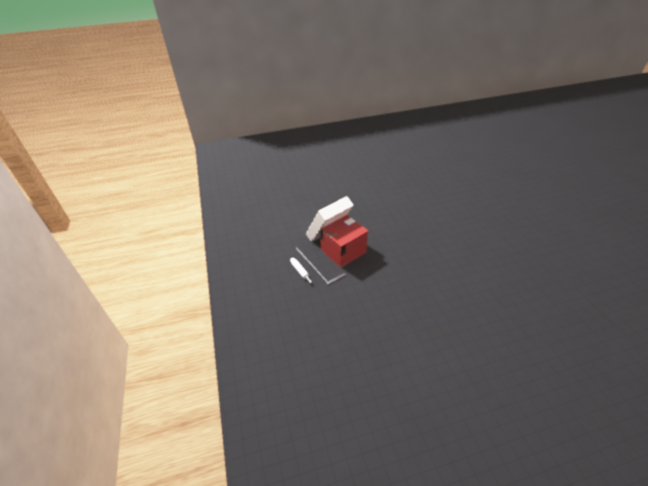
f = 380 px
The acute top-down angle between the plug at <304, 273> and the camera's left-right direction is 57 deg.
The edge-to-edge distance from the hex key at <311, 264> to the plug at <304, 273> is 13 millimeters.
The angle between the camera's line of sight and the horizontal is 44 deg.
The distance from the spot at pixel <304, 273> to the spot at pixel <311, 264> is 25 millimeters.
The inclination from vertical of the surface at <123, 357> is 2 deg.
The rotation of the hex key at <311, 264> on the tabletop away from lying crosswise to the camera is 56 deg.
